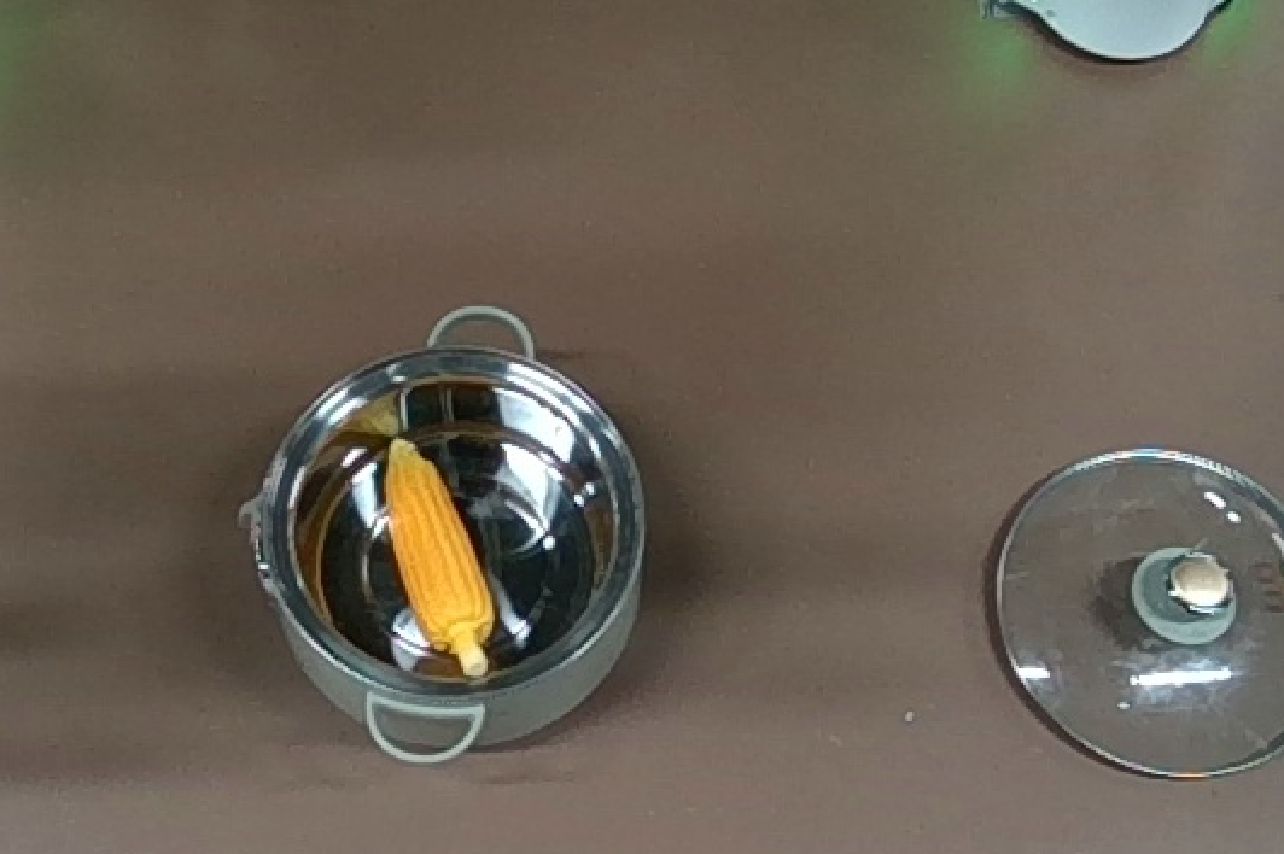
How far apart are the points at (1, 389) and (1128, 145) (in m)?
0.893
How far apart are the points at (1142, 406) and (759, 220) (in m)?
0.314
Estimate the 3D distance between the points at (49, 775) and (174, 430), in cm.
26.8
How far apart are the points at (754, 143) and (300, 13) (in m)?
0.381
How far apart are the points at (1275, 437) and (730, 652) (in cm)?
43.6
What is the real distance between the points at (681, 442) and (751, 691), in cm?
19.2
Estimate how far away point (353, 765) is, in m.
1.077
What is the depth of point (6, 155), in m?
1.247
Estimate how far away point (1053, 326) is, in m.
1.178
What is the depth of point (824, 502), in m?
1.137
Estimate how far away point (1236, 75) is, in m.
1.237
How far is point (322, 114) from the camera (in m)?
1.243
